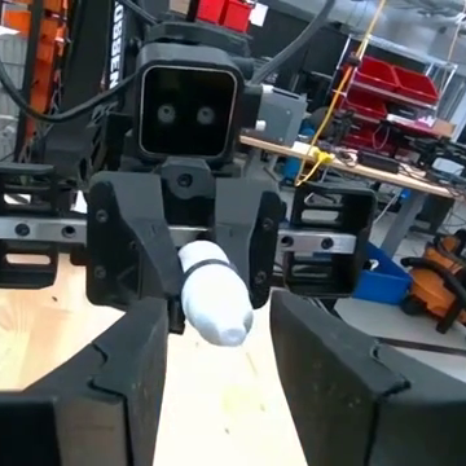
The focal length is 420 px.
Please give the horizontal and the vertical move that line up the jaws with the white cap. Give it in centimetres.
left by 0.1 cm and down by 0.4 cm

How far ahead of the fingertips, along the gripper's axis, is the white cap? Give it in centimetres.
0.6 cm

